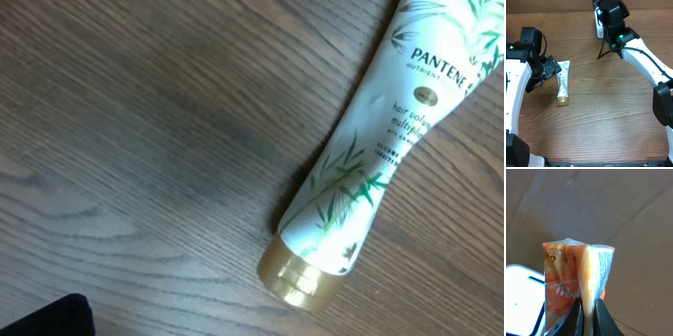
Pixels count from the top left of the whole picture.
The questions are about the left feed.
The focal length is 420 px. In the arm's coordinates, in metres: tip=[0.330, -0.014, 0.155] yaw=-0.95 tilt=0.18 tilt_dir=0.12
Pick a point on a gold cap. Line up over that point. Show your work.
Gold cap: pixel (298, 276)
Where the gripper would land: (277, 147)
Gap right in the picture ≈ 0.010 m
Gap up in the picture ≈ -0.059 m
Picture right, in the arm's axes = (cos(yaw), sin(yaw)) = (cos(-0.95), sin(-0.95)) = (0.582, -0.813)
Picture up, in the arm's axes = (-sin(yaw), cos(yaw)) = (0.813, 0.582)
Move = gap right * picture right + gap up * picture up = 0.010 * (0.582, -0.813) + (-0.059) * (0.813, 0.582) = (-0.042, -0.042) m
Goal = tip + move = (0.330, -0.014) + (-0.042, -0.042) = (0.288, -0.056) m
Length of the move = sqrt((-0.042)^2 + (-0.042)^2) = 0.059 m
Already lined up (within 0.02 m)? 0.059 >= 0.02, so no
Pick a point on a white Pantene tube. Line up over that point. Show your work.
White Pantene tube: pixel (404, 131)
Where the gripper would land: (277, 147)
Gap right in the picture ≈ 0.060 m
Gap up in the picture ≈ 0.020 m
Picture right, in the arm's axes = (cos(yaw), sin(yaw)) = (cos(-0.95), sin(-0.95)) = (0.582, -0.813)
Picture up, in the arm's axes = (-sin(yaw), cos(yaw)) = (0.813, 0.582)
Move = gap right * picture right + gap up * picture up = 0.060 * (0.582, -0.813) + 0.020 * (0.813, 0.582) = (0.051, -0.037) m
Goal = tip + move = (0.330, -0.014) + (0.051, -0.037) = (0.381, -0.051) m
Length of the move = sqrt(0.051^2 + (-0.037)^2) = 0.063 m
Already lined up (within 0.02 m)? 0.063 >= 0.02, so no
